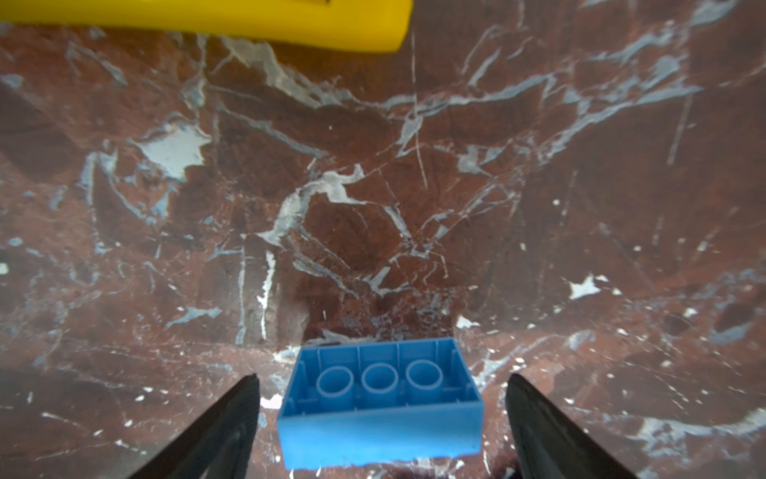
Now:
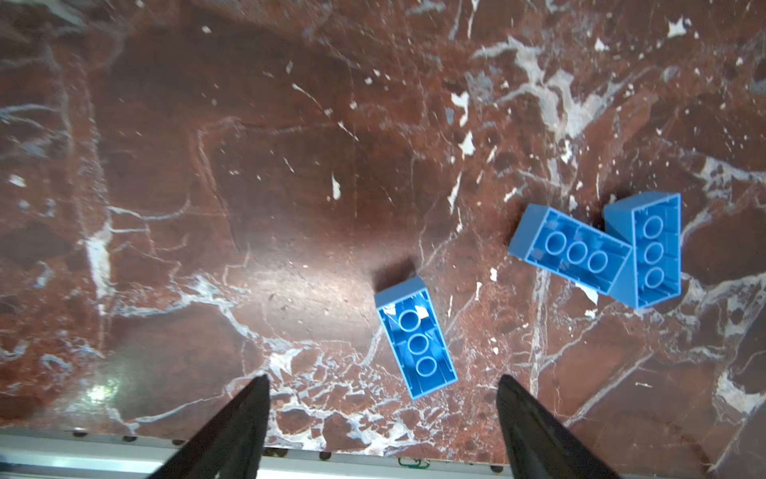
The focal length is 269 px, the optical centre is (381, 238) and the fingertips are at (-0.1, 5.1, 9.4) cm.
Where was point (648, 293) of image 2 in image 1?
out of view
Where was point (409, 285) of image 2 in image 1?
out of view
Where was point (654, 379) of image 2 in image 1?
out of view
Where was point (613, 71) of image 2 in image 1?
[490, 347]
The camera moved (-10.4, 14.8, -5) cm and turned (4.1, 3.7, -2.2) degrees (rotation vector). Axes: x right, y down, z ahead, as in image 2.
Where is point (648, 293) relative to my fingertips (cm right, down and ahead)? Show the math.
Match in image 1: out of view, so can't triangulate
Depth by eye ≈ 17.8 cm
Right of the camera ≈ 17.7 cm
Down from the camera ≈ 3.4 cm
From the fingertips = (right, down, depth) - fingertips = (17.7, 3.4, 17.8) - (-0.1, 5.1, 9.4) = (17.8, -1.7, 8.4) cm
Is that point where the fingertips would close? no
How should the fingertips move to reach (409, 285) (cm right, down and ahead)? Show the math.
Match in image 1: out of view, so can't triangulate
Depth by eye ≈ 16.3 cm
Right of the camera ≈ 1.7 cm
Down from the camera ≈ 2.6 cm
From the fingertips = (right, down, depth) - fingertips = (1.7, 2.6, 16.3) - (-0.1, 5.1, 9.4) = (1.8, -2.5, 6.9) cm
Is that point where the fingertips would close? no
